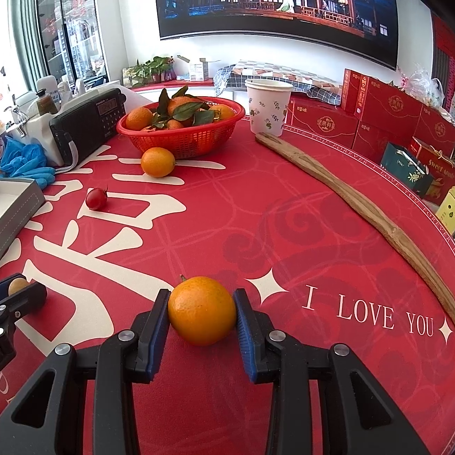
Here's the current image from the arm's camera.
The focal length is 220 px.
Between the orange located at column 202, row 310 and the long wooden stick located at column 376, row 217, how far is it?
190 mm

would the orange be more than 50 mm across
no

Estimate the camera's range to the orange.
93 mm

